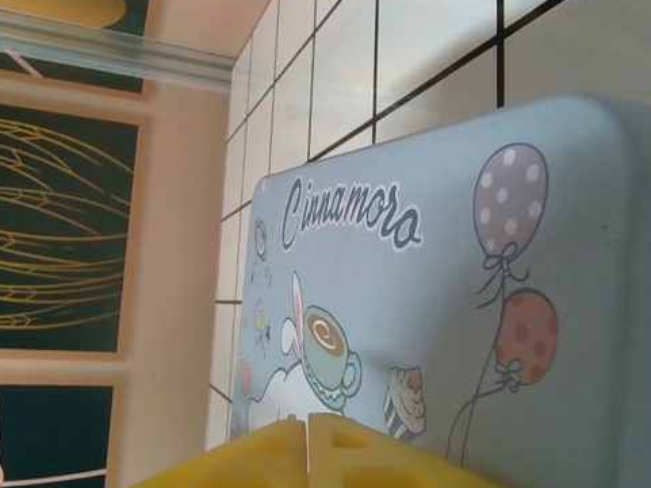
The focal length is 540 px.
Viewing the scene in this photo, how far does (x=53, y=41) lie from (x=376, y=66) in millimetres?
548

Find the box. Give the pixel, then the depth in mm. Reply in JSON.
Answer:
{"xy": [405, 269], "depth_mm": 104}

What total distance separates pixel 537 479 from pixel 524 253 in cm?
3.0

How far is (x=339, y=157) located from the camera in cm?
13.8

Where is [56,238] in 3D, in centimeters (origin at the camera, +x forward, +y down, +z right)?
(66.4, -0.7, -34.5)

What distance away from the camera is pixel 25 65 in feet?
2.19

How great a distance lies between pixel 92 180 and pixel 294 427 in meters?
0.69

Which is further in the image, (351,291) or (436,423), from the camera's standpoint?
(351,291)

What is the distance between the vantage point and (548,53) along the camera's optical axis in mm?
178

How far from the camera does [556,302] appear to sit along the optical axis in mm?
71

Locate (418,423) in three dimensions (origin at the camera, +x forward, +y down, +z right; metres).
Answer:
(0.096, 0.032, 0.017)

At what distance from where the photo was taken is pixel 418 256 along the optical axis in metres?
0.10

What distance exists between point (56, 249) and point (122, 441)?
26.1 cm

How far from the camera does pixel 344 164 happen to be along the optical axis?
0.14 meters

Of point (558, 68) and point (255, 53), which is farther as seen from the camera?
point (255, 53)

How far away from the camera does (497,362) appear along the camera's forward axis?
0.261ft

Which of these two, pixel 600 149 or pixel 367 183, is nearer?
pixel 600 149

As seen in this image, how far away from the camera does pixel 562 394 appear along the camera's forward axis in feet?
0.23
